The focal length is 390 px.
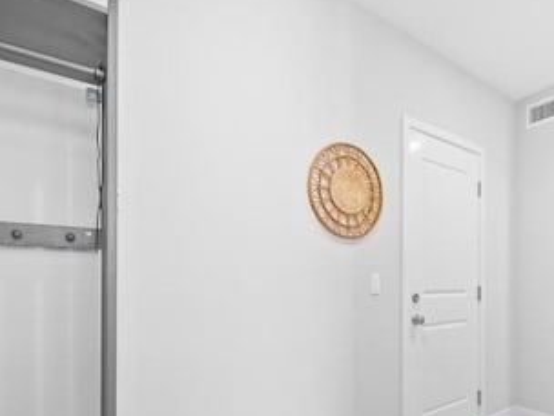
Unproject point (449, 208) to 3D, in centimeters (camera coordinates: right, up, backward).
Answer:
(123, -3, -262)

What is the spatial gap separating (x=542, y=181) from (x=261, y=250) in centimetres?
258

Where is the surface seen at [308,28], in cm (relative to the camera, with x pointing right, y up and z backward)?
(19, 87, -214)

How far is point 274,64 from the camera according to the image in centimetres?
199

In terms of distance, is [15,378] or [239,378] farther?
[239,378]

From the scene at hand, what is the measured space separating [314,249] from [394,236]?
2.00 feet

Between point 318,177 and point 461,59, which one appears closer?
point 318,177

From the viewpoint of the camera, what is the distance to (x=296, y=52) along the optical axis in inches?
81.7

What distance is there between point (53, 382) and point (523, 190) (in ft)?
11.4

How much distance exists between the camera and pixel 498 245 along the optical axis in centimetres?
297

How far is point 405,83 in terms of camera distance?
99.2 inches

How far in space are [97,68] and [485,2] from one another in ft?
6.85

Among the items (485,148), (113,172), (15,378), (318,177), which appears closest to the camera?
(113,172)

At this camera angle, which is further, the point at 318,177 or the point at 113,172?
the point at 318,177

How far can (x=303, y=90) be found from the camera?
6.75 feet

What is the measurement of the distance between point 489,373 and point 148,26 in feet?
10.1

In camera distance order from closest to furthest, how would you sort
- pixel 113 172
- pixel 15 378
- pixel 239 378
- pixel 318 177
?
pixel 113 172, pixel 15 378, pixel 239 378, pixel 318 177

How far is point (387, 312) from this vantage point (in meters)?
2.15

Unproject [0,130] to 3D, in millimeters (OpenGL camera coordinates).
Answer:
(-851, 213, -1403)

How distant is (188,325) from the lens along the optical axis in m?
1.54

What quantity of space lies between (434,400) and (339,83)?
206 centimetres

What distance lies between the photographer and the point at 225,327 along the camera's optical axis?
5.33 ft

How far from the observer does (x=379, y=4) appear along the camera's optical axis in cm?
237
